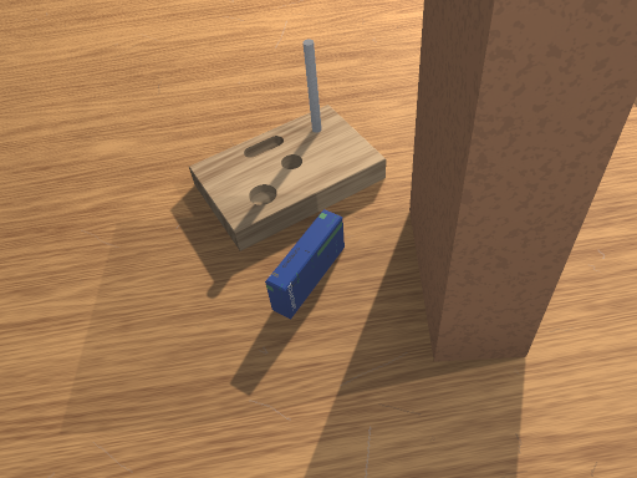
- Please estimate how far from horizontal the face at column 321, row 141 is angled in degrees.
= 0
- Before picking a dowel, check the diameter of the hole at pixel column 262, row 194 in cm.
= 1.7
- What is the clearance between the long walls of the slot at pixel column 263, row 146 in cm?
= 1.1
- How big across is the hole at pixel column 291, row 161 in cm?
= 1.4
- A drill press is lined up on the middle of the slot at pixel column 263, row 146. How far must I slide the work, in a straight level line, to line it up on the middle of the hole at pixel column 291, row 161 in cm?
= 2.4
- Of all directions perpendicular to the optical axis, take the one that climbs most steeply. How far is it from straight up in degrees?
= 50
